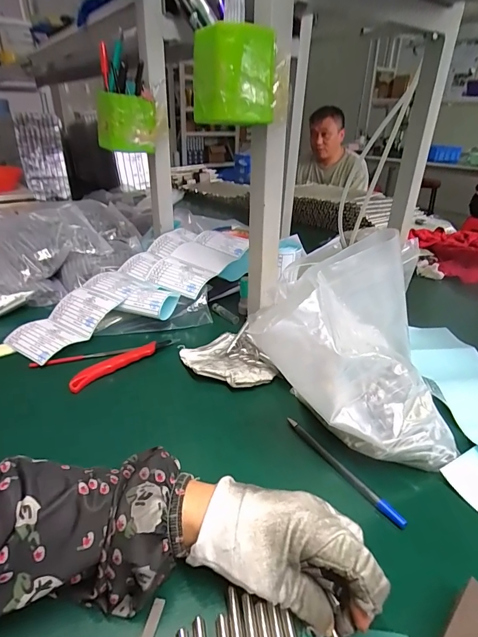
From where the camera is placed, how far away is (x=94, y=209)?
0.873 meters

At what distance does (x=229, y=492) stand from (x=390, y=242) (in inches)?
9.77

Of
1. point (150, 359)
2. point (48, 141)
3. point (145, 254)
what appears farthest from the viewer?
point (48, 141)

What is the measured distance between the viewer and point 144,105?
2.016 feet

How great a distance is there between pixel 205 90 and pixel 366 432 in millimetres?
383

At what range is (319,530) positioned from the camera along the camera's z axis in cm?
23.2

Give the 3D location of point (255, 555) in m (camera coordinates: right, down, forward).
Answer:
(0.010, 0.145, 0.233)

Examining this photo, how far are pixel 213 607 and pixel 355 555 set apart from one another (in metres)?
0.104

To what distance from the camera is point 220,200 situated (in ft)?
5.042

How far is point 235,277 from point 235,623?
554 mm

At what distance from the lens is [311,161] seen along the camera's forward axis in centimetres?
248.4

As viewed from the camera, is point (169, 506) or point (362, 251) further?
point (362, 251)

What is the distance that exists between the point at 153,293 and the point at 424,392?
15.06 inches

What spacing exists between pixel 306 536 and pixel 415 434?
161mm

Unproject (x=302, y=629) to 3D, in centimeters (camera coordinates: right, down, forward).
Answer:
(4.0, 19.6, 24.0)

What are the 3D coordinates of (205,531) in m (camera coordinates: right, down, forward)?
(-0.021, 0.135, 0.241)

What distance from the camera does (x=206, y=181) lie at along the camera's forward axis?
6.140ft

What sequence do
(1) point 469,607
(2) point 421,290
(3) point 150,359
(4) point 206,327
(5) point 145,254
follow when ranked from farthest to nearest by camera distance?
(2) point 421,290, (5) point 145,254, (4) point 206,327, (3) point 150,359, (1) point 469,607

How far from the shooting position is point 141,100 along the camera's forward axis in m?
0.604

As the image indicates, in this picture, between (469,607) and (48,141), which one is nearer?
(469,607)

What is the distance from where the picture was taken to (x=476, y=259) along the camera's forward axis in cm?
82.3

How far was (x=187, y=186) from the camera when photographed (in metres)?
1.822
